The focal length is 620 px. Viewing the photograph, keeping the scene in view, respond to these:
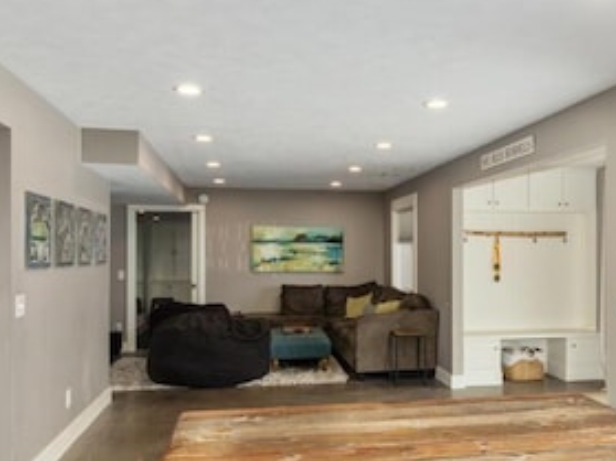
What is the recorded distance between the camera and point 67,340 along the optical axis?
4613 mm

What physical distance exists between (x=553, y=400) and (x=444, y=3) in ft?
5.00

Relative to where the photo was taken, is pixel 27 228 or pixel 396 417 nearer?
pixel 396 417

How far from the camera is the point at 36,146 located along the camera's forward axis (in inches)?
155

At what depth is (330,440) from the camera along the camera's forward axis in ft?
5.04

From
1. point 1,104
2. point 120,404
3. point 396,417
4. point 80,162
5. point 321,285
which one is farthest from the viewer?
point 321,285

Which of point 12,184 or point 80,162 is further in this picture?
point 80,162

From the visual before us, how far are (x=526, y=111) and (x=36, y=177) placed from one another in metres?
3.14

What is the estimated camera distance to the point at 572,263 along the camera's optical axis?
21.5ft

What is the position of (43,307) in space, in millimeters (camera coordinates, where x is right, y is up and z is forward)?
(-1615, -487, 4071)

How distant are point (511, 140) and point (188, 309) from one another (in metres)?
4.33

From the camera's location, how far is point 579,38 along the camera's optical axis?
2675 mm

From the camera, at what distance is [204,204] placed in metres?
9.35

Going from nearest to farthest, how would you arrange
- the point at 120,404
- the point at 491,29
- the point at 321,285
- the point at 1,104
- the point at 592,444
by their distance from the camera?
the point at 592,444
the point at 491,29
the point at 1,104
the point at 120,404
the point at 321,285

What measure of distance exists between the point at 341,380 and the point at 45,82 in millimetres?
4261

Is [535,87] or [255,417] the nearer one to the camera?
[255,417]

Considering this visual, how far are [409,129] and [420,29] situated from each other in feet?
6.89

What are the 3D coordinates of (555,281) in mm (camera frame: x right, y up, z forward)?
(2761, -563, 6522)

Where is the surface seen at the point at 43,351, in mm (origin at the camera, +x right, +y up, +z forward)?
(-1619, -764, 4073)

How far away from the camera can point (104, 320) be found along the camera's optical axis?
5820 mm

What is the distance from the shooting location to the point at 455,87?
11.6 ft

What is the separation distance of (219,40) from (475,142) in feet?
9.83

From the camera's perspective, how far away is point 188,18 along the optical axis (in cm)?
264
